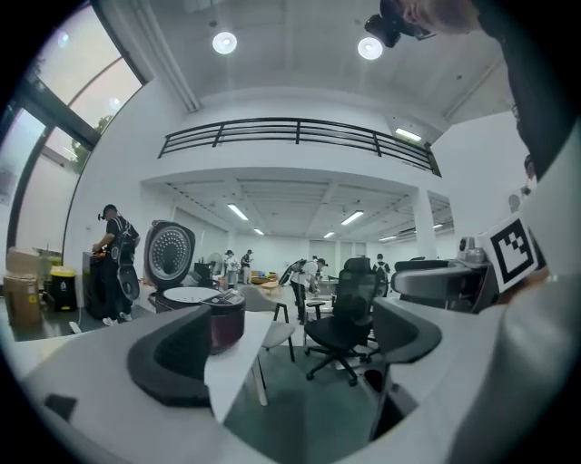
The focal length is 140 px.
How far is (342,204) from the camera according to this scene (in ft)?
10.904

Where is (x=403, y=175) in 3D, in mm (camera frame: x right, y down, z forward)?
(1829, -1007, 1808)

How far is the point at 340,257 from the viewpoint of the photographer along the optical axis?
609.8 centimetres

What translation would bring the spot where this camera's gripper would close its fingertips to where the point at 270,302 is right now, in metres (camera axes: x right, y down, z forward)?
(-0.249, 0.644, 1.235)

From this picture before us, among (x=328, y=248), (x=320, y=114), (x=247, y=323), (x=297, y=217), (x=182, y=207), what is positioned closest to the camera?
(x=247, y=323)

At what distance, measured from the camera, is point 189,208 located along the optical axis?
353.0cm

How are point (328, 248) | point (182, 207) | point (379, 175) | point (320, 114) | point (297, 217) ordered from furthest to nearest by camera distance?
1. point (328, 248)
2. point (297, 217)
3. point (182, 207)
4. point (320, 114)
5. point (379, 175)

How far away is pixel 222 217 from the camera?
513.9 centimetres

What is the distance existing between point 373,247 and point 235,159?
21.062ft

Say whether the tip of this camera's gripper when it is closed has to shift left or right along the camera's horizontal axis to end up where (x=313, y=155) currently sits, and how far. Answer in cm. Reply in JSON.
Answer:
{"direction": "right", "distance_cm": 29.5}

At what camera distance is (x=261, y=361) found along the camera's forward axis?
1.117 metres

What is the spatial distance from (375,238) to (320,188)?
446.6 cm

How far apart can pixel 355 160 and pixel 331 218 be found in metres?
2.701

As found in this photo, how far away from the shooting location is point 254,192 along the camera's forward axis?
10.070ft

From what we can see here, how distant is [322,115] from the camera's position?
2.281m

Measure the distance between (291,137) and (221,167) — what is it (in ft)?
4.308

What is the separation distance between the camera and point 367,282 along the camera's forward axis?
132.5 cm

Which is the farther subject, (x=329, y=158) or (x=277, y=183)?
(x=277, y=183)

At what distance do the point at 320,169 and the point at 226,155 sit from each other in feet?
4.878

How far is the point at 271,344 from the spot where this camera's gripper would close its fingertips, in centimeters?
106.7

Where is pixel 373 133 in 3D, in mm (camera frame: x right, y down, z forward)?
(1601, -2044, 2130)

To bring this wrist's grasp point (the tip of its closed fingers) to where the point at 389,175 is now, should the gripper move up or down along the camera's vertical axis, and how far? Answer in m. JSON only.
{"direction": "up", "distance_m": 1.011}

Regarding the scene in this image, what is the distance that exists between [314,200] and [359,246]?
13.094ft

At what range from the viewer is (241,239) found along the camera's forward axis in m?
6.657

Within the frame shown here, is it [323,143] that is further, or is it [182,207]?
[182,207]

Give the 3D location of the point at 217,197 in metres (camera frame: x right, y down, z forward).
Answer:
(-2.008, -1.032, 3.306)

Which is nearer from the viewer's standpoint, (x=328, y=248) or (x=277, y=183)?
(x=277, y=183)
